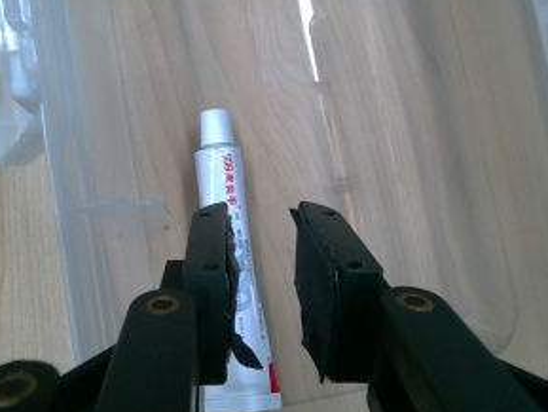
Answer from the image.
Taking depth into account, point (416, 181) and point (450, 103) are 4.5 centimeters apart.
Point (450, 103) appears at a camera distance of 22.2 centimeters.
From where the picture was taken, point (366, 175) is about 21.1 centimeters away.
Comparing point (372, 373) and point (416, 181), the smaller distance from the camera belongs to point (372, 373).
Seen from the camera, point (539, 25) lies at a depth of 23.4 centimeters.
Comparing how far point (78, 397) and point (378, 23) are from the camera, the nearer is point (78, 397).
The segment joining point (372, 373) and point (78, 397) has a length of 5.2 centimeters.
